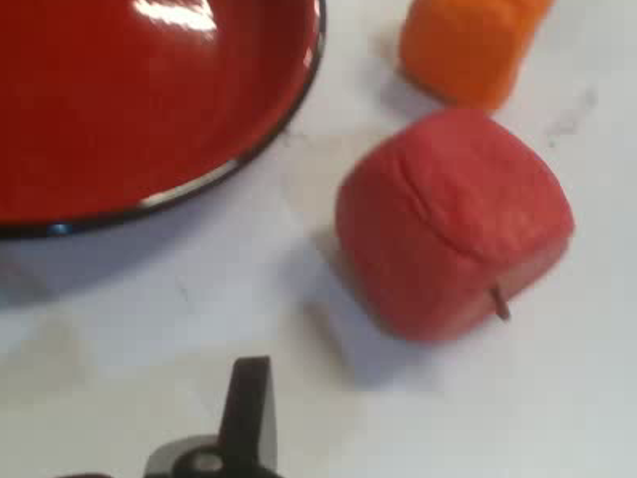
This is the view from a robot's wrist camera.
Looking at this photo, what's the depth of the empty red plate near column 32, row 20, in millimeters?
363 millimeters
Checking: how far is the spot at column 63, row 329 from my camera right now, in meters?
0.301 meters
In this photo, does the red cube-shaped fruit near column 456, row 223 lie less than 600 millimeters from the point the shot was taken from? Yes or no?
Yes
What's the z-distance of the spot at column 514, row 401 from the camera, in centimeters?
33.5 centimeters
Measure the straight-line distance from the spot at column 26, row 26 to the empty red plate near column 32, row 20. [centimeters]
0.4 centimeters
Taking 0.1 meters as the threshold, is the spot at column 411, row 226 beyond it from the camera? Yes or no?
Yes
